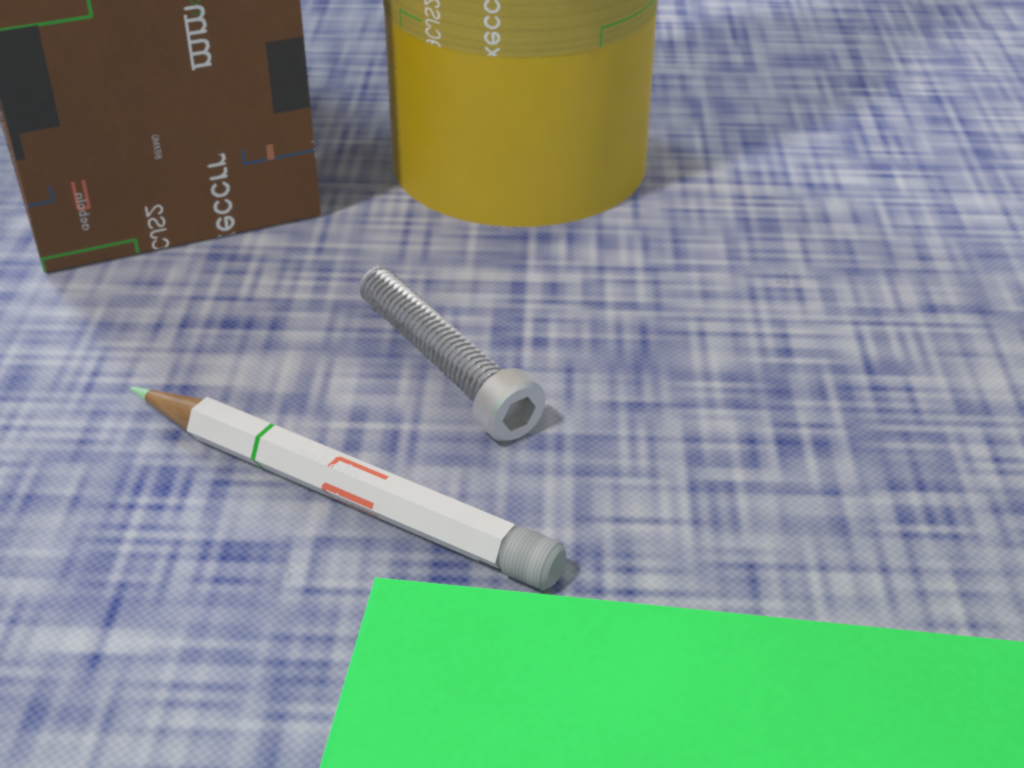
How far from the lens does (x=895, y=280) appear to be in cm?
28.2

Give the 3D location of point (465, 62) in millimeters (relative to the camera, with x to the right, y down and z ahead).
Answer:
(-10, -66, 277)

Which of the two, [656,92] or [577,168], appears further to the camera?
[656,92]

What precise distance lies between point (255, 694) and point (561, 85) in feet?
0.47

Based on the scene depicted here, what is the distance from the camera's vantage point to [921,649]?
12.6 cm

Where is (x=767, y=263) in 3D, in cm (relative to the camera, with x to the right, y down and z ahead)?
(5.4, -2.6, 28.7)

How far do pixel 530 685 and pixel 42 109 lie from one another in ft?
0.61

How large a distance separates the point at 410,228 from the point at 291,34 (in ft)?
0.16

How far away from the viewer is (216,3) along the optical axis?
26.4 centimetres

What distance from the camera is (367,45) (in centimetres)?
37.4

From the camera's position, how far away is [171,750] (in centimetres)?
18.9

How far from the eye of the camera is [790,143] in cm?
33.0

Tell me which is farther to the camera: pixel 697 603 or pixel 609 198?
pixel 609 198

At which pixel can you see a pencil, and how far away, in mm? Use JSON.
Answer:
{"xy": [367, 488], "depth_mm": 221}

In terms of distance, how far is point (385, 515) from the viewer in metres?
0.22

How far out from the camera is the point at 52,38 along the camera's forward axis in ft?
0.84

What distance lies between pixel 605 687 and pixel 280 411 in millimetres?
137

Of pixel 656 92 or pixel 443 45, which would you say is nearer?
pixel 443 45
